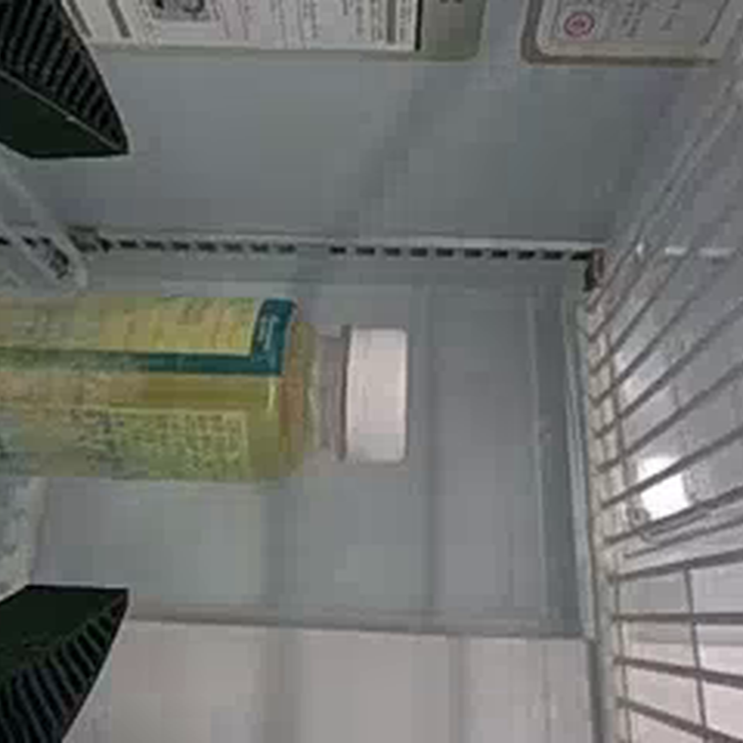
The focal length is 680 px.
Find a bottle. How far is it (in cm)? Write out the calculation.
Location: (147, 388)
Edge pixels: (111, 474), (116, 298)
Apparent size = √((116 − 111)² + (474 − 298)²) = 176 px
Real size ≈ 5.0 cm
Depth = focal length × real size / apparent size = 680 × 5.0 / 176 = 19.3 cm
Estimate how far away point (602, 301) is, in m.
0.34
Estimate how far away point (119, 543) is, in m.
0.34
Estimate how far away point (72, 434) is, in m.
0.18
